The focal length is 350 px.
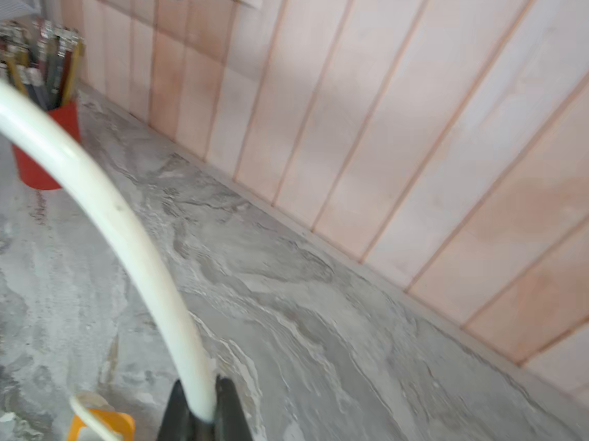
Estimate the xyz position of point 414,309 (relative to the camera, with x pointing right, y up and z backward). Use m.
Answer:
(0.138, -0.101, -0.487)

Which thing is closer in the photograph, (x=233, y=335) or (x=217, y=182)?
(x=233, y=335)

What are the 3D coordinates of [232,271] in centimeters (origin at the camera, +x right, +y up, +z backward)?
(-8.1, -6.0, -43.1)

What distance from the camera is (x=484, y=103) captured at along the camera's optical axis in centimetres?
39.8

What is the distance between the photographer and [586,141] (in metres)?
0.381

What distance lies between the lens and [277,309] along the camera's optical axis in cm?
41.8

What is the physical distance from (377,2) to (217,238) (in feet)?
1.023

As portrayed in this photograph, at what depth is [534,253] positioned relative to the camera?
1.448 ft

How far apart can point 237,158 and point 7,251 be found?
351 mm

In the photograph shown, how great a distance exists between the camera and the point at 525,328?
1.585 ft

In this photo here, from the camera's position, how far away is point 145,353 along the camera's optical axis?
333mm

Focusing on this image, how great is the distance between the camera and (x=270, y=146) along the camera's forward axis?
1.738 feet

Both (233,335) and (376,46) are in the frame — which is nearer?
(233,335)

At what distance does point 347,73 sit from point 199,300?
30.7 centimetres

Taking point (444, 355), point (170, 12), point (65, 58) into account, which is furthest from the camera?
point (170, 12)

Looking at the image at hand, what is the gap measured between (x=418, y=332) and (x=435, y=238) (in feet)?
0.353

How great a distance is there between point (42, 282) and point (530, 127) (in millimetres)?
518

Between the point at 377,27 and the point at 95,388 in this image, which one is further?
the point at 377,27

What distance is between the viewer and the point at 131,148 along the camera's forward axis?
522 millimetres

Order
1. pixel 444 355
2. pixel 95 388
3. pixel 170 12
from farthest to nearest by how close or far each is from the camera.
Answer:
pixel 170 12 → pixel 444 355 → pixel 95 388

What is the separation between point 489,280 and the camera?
47.6 centimetres

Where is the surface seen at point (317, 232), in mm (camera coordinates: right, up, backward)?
(27, -17, -558)

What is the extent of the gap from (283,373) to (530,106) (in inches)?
13.17
